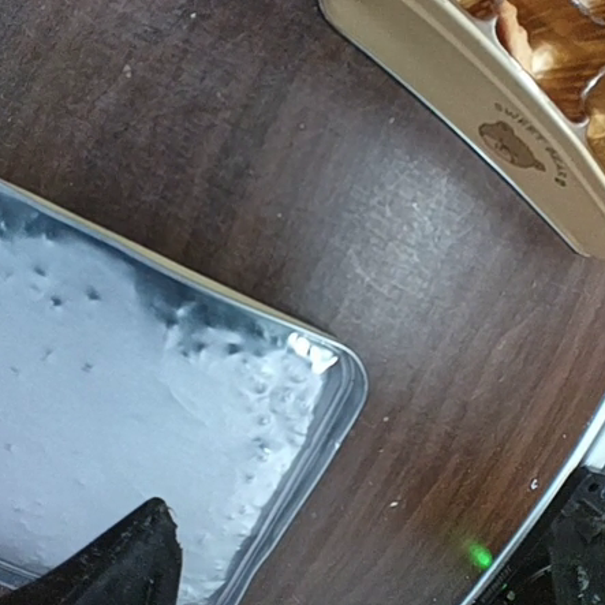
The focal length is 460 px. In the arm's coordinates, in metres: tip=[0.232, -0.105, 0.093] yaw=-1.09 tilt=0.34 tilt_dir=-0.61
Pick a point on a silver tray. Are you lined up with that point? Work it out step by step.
Silver tray: pixel (93, 380)
Spot straight below the gripper: (299, 377)
Error right in the image ≈ -0.078 m
Error up in the image ≈ 0.006 m
Image right, in the arm's axes = (cos(yaw), sin(yaw)) = (cos(-1.09), sin(-1.09)) = (0.462, -0.887)
Image up, in the arm's axes = (-sin(yaw), cos(yaw)) = (0.887, 0.462)
Move = error right × image right + error up × image up = -0.078 × (0.462, -0.887) + 0.006 × (0.887, 0.462) = (-0.031, 0.072) m
Target = tip + move = (0.232, -0.105) + (-0.031, 0.072) = (0.201, -0.033) m
Length of the move = √((-0.031)² + 0.072²) = 0.078 m
Lined up (within 0.02 m)? 0.078 ≥ 0.02, so no
